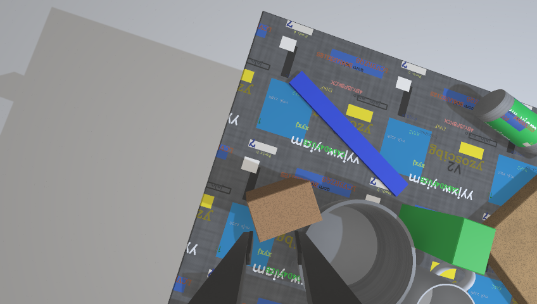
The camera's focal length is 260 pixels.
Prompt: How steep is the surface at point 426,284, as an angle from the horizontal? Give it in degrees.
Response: 90°.

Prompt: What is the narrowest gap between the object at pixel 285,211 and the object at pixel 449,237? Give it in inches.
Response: 5.4 inches.

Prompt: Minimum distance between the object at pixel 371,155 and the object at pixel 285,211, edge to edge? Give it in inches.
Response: 3.4 inches.

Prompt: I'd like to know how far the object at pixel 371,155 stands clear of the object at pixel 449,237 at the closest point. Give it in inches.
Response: 0.6 inches.

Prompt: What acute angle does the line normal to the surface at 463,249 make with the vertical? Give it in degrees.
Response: 0°.

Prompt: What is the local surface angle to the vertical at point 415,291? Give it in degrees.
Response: 0°.

